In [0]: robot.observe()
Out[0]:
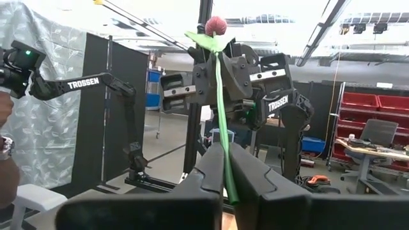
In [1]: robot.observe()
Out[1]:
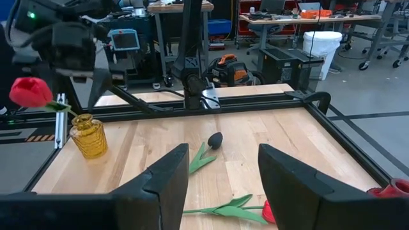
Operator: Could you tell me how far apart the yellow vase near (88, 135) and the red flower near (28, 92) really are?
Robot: Approx. 0.18 metres
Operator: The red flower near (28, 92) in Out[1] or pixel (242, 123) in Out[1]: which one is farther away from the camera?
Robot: Pixel (242, 123) in Out[1]
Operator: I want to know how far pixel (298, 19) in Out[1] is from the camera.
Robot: Approx. 2.89 metres
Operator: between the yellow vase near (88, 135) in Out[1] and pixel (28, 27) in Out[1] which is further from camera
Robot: The yellow vase near (88, 135) in Out[1]
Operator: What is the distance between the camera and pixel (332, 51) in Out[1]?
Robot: Approx. 2.63 metres
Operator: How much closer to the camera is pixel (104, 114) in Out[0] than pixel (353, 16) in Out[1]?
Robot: 0.44 metres
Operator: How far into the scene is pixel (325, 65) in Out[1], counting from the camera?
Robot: Approx. 2.75 metres
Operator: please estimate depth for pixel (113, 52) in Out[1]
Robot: Approx. 2.58 metres
